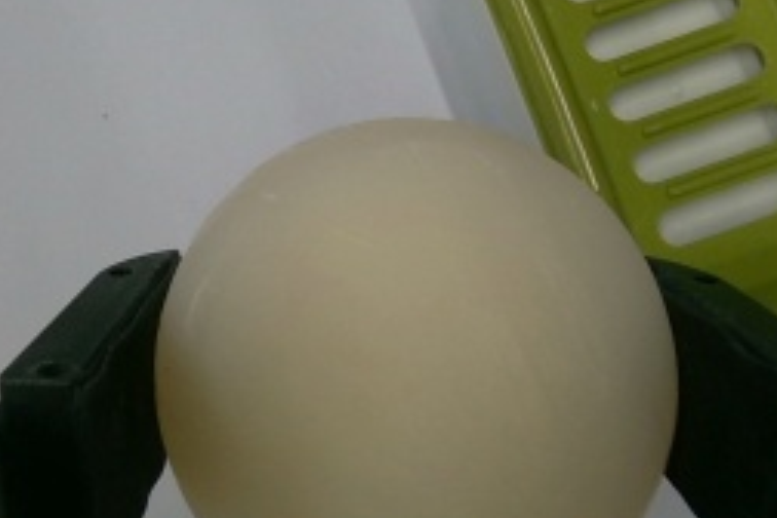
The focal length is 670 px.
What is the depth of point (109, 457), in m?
0.072
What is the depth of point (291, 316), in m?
0.073
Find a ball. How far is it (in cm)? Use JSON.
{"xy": [414, 371], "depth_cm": 7.1}
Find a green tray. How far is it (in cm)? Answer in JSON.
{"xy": [750, 78], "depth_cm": 17.7}
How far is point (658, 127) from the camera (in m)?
0.176
